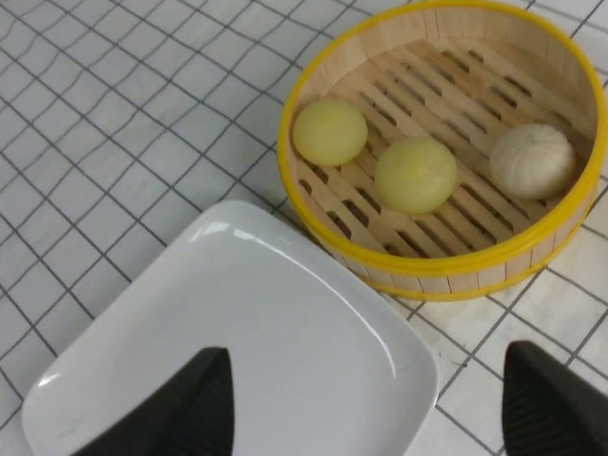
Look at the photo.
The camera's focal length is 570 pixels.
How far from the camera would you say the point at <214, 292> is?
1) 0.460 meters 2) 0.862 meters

1

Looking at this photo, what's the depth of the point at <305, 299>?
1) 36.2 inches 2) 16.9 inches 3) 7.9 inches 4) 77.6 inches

2

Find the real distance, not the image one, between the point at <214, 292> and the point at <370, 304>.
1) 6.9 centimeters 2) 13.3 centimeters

2

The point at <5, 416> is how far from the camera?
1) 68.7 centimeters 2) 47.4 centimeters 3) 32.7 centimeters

2

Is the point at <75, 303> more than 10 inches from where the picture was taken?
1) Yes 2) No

1

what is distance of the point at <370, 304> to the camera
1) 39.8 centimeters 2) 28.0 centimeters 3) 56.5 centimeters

1

